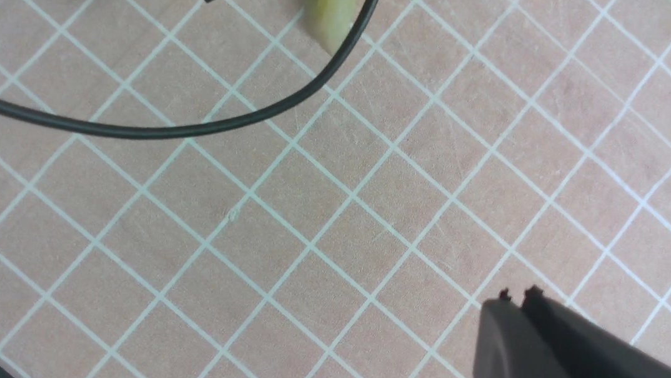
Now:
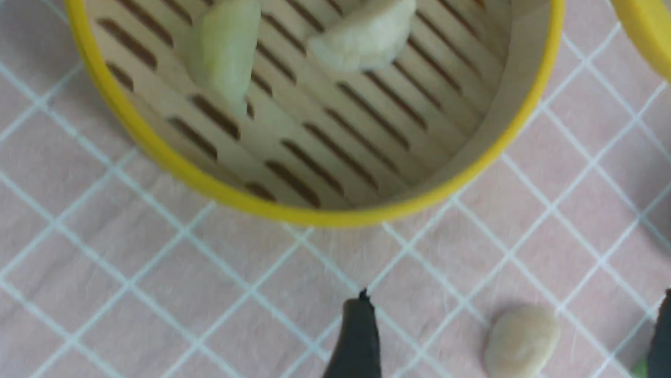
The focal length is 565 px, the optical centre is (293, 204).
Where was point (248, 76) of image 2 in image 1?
out of view
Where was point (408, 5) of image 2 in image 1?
out of view
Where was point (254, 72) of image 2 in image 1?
out of view
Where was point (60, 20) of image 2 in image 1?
out of view
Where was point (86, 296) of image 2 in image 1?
out of view
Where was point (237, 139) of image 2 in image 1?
out of view
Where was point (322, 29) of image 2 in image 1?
out of view
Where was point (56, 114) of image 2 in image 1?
out of view
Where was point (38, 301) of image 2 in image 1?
out of view
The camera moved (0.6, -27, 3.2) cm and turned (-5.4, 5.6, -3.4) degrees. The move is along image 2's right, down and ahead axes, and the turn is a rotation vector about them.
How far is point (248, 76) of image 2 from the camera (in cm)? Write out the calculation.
Match in image 1: out of view, so can't triangulate
Estimated depth: about 25.4 cm
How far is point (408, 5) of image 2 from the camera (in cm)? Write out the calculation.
Match in image 1: out of view, so can't triangulate
Estimated depth: about 26.4 cm
